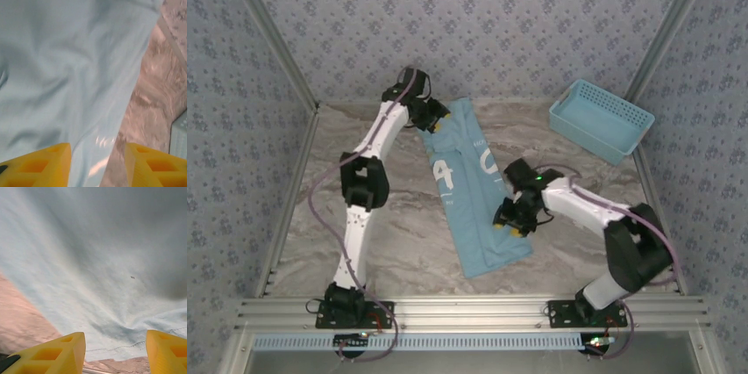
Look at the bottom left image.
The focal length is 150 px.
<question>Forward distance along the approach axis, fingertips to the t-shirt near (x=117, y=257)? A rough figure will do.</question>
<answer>Depth-wise, along the approach, the t-shirt near (x=117, y=257) lies in front of the fingers by 5 cm.</answer>
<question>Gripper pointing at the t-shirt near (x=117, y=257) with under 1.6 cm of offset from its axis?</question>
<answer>no</answer>
